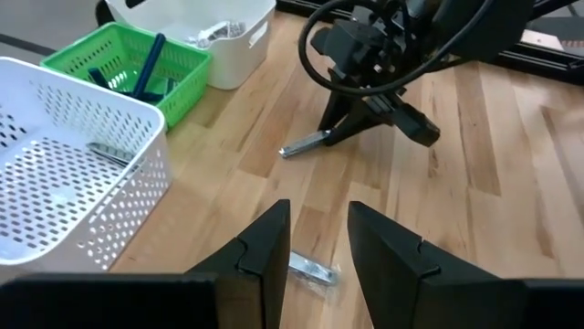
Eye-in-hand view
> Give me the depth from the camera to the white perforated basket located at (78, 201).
282 millimeters, roughly.
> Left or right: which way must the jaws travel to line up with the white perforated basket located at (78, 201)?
Going by the photo, left.
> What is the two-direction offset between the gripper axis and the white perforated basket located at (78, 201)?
Shift 219 millimeters to the left and 72 millimeters down.
